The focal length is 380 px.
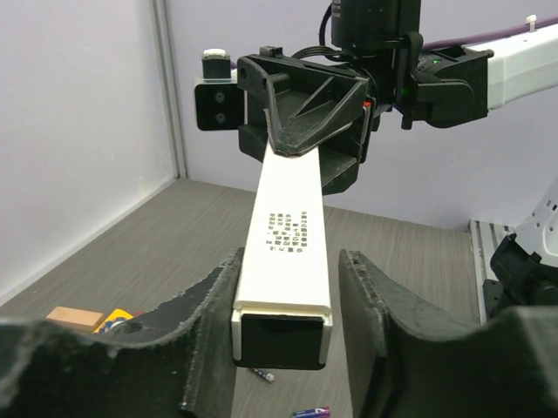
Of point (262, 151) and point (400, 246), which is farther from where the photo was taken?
point (400, 246)

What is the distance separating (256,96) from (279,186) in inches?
4.61

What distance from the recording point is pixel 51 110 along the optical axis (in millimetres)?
661

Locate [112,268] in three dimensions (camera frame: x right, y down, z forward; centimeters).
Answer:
(-28.9, 10.5, 67.9)

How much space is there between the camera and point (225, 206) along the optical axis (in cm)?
86.4

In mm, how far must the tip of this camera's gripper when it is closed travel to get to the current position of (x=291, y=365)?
45

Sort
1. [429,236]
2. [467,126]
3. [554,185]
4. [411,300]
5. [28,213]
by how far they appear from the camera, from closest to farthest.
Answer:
[411,300] < [554,185] < [28,213] < [467,126] < [429,236]

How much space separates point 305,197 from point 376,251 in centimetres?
58.9

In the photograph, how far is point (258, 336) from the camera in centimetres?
11.2

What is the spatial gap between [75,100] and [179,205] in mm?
287

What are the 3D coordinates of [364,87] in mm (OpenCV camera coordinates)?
(54, -76, 233)

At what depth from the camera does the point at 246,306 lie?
114 mm

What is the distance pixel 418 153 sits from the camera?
0.775 meters

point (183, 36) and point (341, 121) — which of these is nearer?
point (341, 121)

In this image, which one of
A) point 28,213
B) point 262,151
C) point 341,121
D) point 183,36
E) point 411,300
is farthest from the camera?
point 183,36

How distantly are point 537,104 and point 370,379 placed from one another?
76.0 centimetres

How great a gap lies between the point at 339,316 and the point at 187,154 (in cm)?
62.1

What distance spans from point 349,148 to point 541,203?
344mm

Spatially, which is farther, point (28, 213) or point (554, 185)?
point (28, 213)

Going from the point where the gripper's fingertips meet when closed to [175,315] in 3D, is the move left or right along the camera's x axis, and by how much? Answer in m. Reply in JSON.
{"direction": "left", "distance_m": 0.030}

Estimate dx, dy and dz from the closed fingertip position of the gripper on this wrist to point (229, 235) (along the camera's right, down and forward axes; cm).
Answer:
(-10.5, 3.5, 61.5)

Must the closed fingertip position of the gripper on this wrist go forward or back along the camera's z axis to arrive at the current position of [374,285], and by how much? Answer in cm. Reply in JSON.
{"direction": "back", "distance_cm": 5.0}

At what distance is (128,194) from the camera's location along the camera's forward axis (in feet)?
2.859

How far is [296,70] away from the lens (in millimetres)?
255

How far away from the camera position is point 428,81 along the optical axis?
30.6 centimetres

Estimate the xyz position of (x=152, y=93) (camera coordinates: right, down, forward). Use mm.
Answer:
(-288, -264, 883)

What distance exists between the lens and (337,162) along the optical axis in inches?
9.91
